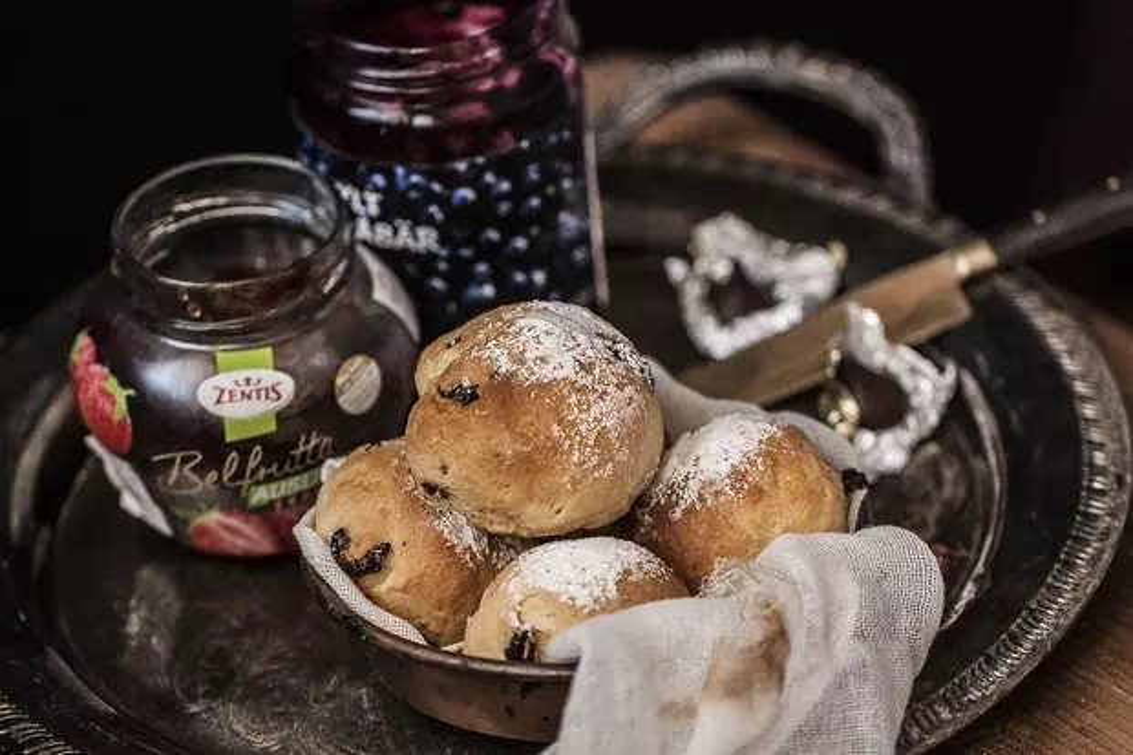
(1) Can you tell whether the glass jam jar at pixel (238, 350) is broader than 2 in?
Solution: yes
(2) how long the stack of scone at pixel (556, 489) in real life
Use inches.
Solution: 4.8
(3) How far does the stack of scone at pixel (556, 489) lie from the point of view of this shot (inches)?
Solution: 21.5
